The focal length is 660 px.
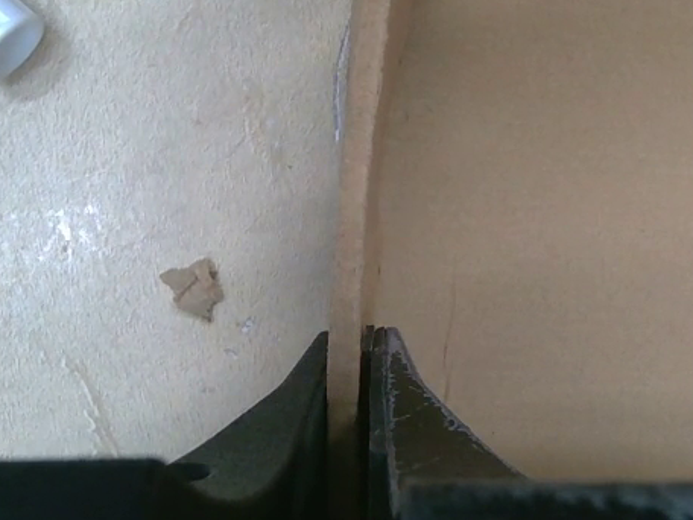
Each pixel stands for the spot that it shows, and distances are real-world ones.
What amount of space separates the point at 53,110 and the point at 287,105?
0.181 ft

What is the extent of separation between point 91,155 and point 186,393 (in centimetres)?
6.3

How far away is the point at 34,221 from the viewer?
0.16m

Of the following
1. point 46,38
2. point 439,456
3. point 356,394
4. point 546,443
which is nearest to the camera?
point 439,456

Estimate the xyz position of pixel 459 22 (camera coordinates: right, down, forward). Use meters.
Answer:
(0.029, -0.061, 0.164)

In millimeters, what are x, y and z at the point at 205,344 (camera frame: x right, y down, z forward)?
(-35, 21, 171)

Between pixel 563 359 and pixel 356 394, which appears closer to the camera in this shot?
pixel 356 394

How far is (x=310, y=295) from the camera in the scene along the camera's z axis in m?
0.17

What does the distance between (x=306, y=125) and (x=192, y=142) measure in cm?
2.9

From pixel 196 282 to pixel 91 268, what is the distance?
0.03 metres

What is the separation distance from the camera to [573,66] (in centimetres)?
16.9

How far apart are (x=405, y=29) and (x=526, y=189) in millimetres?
52

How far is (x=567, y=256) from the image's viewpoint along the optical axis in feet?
0.57

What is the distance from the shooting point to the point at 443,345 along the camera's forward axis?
0.17m

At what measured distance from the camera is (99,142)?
0.529 ft

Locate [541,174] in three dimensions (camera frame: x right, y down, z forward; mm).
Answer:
(52, -23, 171)

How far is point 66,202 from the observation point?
0.530 ft

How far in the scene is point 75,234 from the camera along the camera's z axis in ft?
0.54

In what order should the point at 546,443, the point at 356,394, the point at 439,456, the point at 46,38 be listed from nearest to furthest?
1. the point at 439,456
2. the point at 356,394
3. the point at 46,38
4. the point at 546,443

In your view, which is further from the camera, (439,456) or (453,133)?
(453,133)

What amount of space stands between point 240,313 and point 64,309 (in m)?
0.04

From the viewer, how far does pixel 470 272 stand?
0.17 m

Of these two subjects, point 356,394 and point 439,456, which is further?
point 356,394
